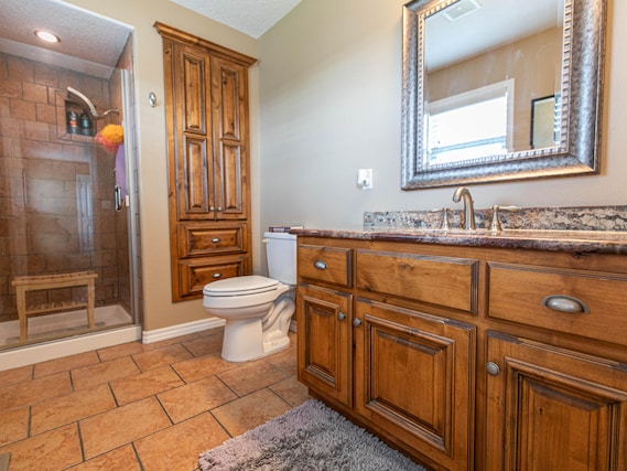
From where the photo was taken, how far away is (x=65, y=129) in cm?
266

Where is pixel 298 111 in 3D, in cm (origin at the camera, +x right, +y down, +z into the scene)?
(-11, -91, 230)

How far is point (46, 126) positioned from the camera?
2.59 m

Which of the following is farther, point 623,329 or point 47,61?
point 47,61

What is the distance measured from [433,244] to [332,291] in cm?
49

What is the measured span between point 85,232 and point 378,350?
2.75 meters

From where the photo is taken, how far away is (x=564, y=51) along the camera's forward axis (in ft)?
3.56

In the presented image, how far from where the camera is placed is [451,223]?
139 centimetres

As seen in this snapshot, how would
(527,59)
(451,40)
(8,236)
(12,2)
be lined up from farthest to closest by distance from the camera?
(8,236), (12,2), (451,40), (527,59)

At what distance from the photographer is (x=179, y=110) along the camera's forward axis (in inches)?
90.7

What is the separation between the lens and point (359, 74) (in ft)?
5.94

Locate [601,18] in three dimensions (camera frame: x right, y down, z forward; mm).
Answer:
(942, -710, 1007)

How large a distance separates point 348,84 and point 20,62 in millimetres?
2567

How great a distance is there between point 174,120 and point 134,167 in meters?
0.44

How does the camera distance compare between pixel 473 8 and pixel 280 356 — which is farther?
pixel 280 356

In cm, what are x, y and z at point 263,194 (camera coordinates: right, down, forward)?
(-43, -36, 272)

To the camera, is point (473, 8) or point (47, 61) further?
point (47, 61)

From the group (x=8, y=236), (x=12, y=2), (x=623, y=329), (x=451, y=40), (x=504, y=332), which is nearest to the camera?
(x=623, y=329)

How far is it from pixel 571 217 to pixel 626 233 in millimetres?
155

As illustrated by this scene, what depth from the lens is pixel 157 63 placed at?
7.23ft

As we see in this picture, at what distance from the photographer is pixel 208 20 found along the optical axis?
7.88 feet

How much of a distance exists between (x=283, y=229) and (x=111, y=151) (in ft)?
5.17

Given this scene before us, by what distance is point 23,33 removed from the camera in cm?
223
